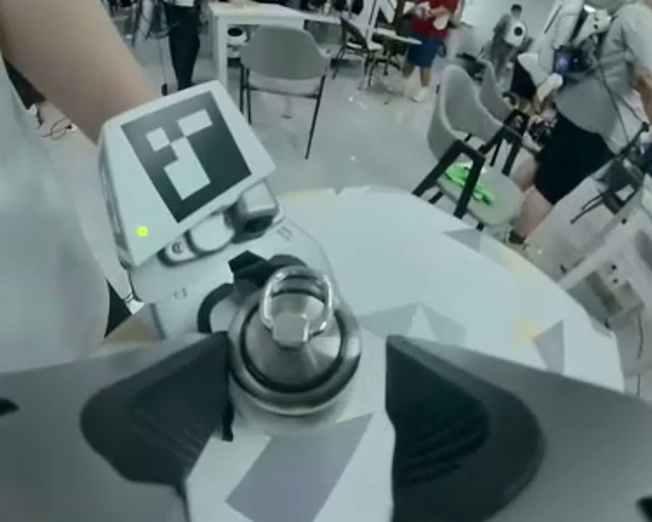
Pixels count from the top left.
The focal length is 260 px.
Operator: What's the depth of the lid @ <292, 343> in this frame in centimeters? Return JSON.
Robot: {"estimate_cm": 9.2}
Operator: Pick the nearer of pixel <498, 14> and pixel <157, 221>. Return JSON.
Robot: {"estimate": "pixel <157, 221>"}
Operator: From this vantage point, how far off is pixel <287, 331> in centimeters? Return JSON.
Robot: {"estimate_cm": 9.3}
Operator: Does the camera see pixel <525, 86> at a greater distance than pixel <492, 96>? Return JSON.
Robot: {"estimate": true}
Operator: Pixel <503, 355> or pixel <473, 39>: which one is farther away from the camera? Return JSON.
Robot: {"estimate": "pixel <473, 39>"}
